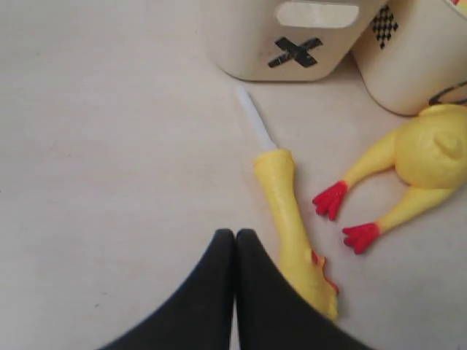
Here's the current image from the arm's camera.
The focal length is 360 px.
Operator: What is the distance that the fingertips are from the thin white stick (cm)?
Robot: 25.7 cm
